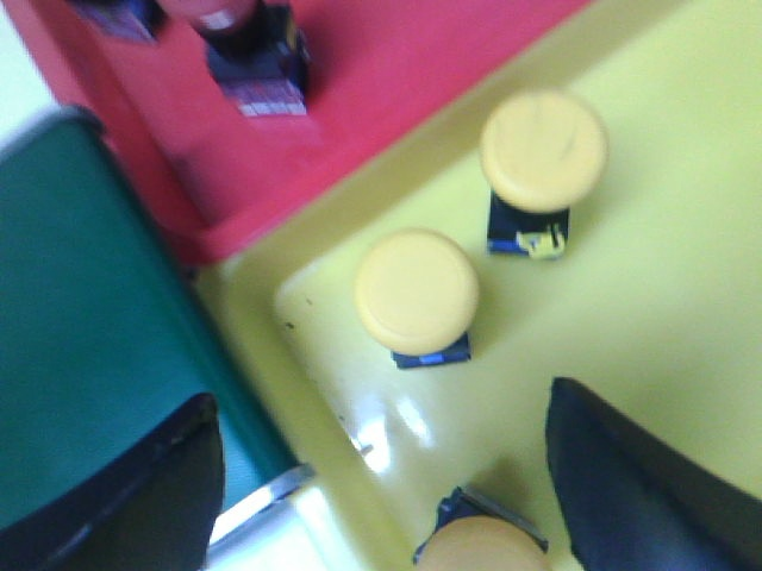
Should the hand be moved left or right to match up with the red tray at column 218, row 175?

Left

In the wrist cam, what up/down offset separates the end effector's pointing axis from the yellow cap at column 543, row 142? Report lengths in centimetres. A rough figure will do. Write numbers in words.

Up: four centimetres

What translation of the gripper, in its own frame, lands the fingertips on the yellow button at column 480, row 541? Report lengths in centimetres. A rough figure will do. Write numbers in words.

Right: two centimetres; down: five centimetres; forward: two centimetres

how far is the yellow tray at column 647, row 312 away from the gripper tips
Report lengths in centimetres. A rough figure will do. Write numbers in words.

Sixteen centimetres

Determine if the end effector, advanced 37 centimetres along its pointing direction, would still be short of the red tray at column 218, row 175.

No

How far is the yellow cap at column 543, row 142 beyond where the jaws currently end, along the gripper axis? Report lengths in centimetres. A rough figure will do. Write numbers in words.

Nine centimetres

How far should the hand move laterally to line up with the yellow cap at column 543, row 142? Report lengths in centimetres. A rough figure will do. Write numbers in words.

Right: five centimetres

